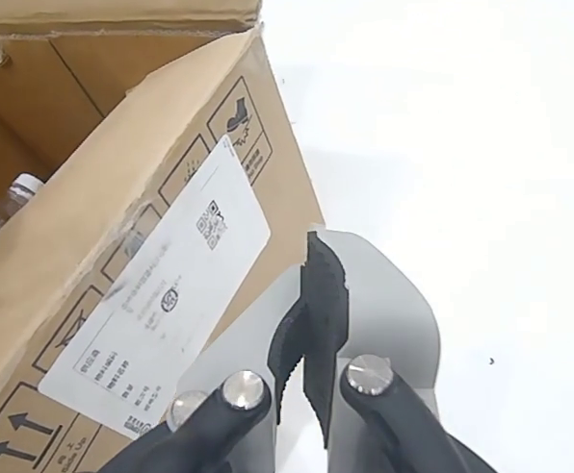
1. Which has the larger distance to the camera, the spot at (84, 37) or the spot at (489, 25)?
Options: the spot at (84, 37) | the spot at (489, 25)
the spot at (489, 25)
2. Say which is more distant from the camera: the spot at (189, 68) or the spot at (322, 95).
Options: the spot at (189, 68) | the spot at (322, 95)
the spot at (322, 95)
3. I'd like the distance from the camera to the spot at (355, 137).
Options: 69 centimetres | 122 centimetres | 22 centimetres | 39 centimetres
39 centimetres
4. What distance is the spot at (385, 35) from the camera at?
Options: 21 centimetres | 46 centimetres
46 centimetres
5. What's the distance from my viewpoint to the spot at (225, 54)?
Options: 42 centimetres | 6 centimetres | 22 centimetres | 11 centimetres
22 centimetres
